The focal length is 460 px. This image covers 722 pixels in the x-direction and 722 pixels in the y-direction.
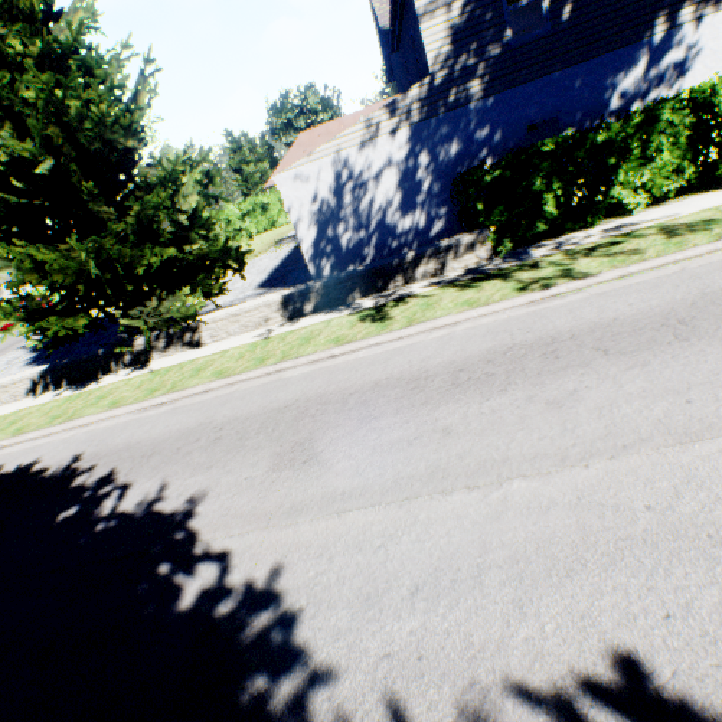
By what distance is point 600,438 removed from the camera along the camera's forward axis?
4.67 meters

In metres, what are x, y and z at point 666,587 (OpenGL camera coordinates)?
(2.06, -1.53, -3.21)

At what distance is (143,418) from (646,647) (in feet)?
28.8

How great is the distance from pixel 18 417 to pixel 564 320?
13069mm

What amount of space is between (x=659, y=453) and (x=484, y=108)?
11.5 metres

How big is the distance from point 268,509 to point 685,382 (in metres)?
4.75

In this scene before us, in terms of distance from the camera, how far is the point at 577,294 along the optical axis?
26.2 ft

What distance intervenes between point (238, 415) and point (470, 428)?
4135mm

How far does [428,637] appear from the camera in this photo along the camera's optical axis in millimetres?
3377

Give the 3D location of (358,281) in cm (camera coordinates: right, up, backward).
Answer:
(-10, 195, -1131)

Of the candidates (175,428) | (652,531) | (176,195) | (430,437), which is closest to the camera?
(652,531)

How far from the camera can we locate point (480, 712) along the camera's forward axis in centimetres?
286

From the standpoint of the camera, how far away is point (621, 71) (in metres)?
12.2

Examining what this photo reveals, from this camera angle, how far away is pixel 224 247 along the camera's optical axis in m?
12.4

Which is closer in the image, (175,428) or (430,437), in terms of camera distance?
(430,437)

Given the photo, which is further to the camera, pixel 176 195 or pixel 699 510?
pixel 176 195

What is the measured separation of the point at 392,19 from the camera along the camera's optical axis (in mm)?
14948

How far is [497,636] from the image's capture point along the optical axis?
324 centimetres

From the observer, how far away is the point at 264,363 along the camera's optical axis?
944 cm

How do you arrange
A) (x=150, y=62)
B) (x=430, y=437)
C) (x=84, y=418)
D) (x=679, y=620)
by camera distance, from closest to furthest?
(x=679, y=620)
(x=430, y=437)
(x=84, y=418)
(x=150, y=62)

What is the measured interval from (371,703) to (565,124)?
46.6ft

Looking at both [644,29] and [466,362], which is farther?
[644,29]

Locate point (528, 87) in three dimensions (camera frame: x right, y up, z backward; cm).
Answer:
(445, 734, -1248)
